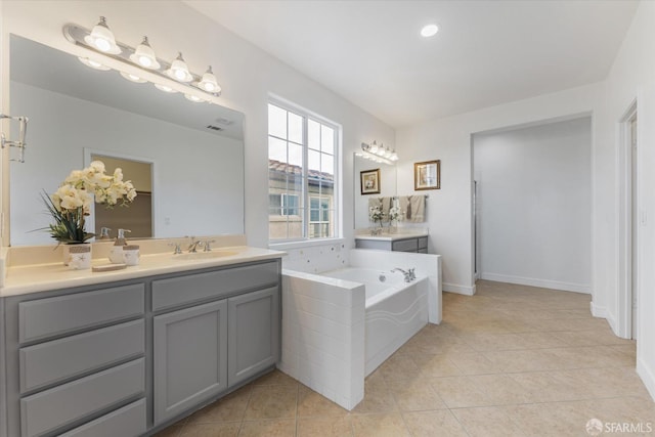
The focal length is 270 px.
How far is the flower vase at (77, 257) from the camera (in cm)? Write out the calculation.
Endpoints: (63, 255), (91, 255)
Real size ≈ 14.3 cm
Size in the image = 91 - 63 = 28 px
Depth = focal length × real size / size in the image = 270 × 14.3 / 28 = 137.9 cm
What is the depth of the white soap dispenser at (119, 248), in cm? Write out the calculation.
Endpoints: (121, 228), (116, 263)
Real size ≈ 19.0 cm
Size in the image = √((121 - 116)² + (263 - 228)²) = 35 px
Depth = focal length × real size / size in the image = 270 × 19.0 / 35 = 146.6 cm
